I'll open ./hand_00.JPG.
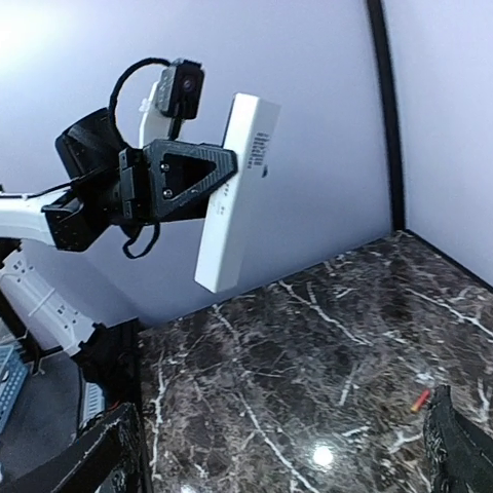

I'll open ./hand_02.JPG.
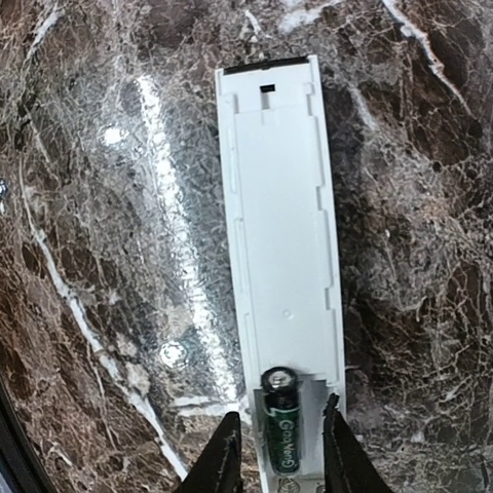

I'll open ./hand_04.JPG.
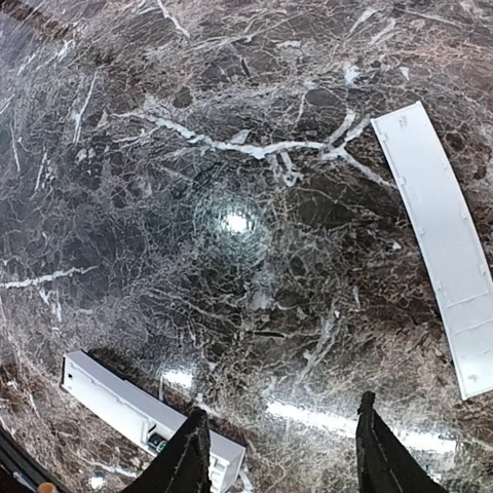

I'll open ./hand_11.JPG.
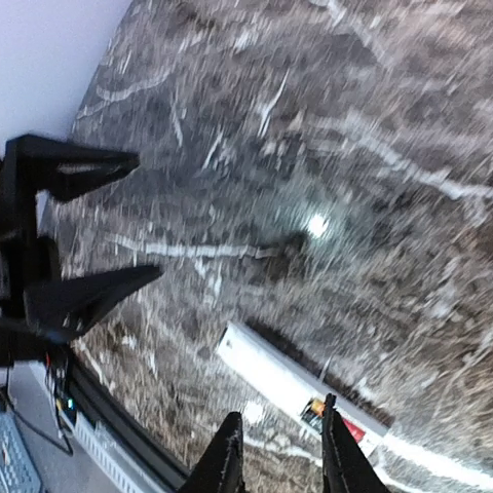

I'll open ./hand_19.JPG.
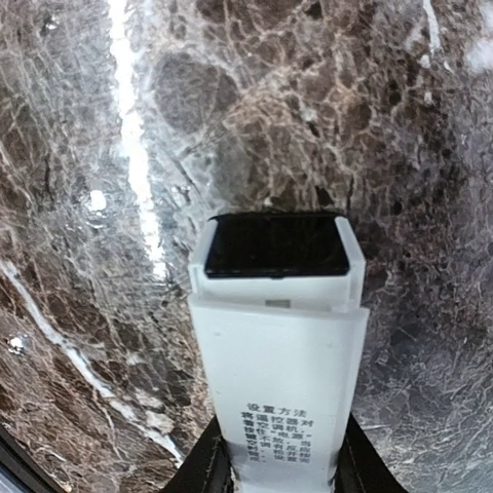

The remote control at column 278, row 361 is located 46 millimeters from the end effector's fingertips.
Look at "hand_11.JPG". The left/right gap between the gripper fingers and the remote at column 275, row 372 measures 5 millimeters left.
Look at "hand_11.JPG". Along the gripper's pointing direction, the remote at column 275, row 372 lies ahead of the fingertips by 125 millimeters.
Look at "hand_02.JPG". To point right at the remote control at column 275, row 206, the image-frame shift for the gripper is up.
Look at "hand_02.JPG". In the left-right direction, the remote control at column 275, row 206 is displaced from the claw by 2 millimeters left.
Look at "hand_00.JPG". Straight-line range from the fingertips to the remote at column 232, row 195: 180 millimeters.
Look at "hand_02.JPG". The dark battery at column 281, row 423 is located 4 millimeters from the end effector's fingertips.
